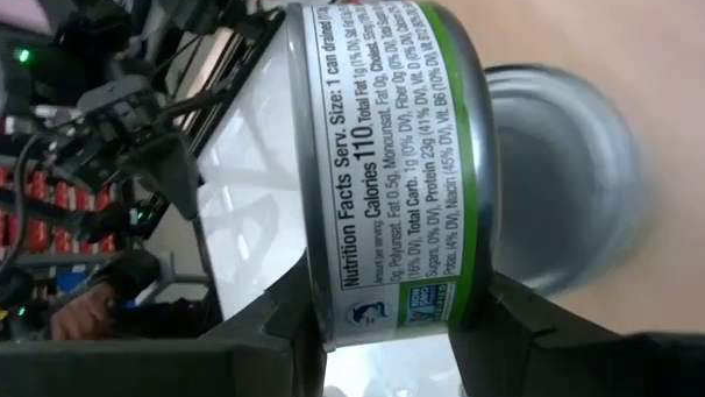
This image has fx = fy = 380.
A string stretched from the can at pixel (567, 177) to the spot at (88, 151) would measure 38.4 cm.
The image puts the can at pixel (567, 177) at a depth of 15.6 cm.
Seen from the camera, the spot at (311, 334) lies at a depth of 7.9 cm.
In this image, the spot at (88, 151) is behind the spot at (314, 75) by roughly 27.4 cm.
